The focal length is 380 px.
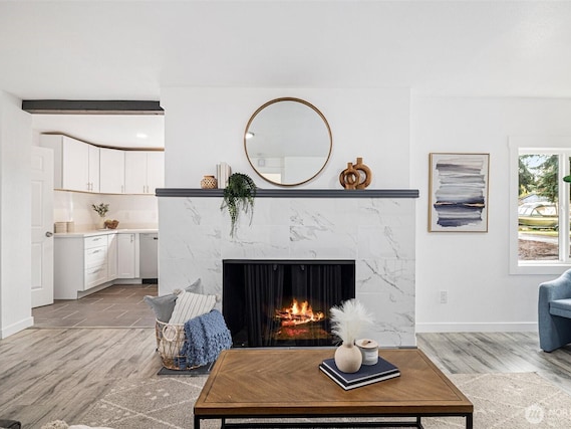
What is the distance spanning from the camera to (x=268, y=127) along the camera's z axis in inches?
139

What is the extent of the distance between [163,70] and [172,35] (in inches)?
26.3

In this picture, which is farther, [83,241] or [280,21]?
[83,241]

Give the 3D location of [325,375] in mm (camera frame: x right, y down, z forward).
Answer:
(196, 783, 1835)

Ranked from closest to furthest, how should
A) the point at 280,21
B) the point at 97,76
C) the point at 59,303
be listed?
the point at 280,21 → the point at 97,76 → the point at 59,303

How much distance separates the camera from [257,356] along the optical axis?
6.88ft

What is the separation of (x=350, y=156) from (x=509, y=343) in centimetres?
230

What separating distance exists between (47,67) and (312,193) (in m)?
2.43

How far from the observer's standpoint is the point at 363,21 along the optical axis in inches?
91.2

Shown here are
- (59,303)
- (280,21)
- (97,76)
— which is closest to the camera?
(280,21)

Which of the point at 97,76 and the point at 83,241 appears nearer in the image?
the point at 97,76

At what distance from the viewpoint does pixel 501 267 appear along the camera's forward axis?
3.87 meters

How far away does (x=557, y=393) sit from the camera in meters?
2.46

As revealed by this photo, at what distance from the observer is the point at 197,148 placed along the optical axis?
3582mm

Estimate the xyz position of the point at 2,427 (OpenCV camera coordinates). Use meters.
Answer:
(-0.89, 0.67, 1.22)

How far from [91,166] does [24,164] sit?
2.11 m

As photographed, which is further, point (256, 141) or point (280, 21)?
point (256, 141)

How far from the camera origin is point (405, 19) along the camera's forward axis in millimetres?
2287

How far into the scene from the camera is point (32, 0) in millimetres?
2160

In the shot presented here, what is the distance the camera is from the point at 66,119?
4.86m

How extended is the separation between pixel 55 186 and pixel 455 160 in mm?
5366

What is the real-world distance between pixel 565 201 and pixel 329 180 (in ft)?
8.79

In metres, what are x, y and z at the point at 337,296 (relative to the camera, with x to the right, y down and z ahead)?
(0.47, 0.74, 3.39)
